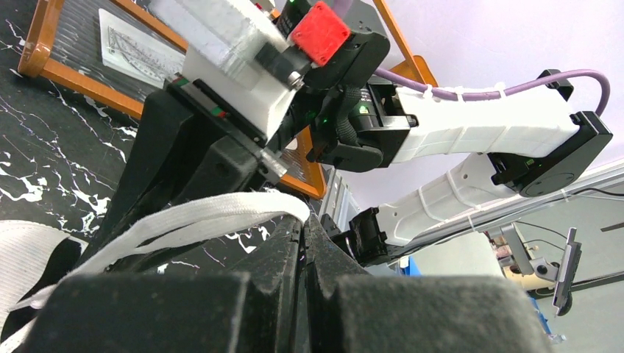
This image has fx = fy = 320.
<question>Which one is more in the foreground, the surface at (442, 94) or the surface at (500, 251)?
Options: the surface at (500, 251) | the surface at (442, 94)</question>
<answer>the surface at (442, 94)</answer>
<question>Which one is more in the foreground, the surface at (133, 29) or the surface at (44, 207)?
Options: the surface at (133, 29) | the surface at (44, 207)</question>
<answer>the surface at (44, 207)</answer>
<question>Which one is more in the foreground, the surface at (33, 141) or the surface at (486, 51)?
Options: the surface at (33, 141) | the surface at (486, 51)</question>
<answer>the surface at (33, 141)</answer>
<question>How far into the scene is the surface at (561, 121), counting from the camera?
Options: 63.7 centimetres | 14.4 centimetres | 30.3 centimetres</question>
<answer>30.3 centimetres</answer>
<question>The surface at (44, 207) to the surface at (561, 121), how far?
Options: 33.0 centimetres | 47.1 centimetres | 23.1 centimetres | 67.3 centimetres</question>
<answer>47.1 centimetres</answer>
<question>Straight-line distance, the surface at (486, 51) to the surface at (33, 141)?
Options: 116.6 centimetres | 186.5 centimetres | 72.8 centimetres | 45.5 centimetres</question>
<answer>72.8 centimetres</answer>
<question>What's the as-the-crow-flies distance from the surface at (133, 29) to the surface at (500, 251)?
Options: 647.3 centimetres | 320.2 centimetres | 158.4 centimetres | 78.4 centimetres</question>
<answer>320.2 centimetres</answer>
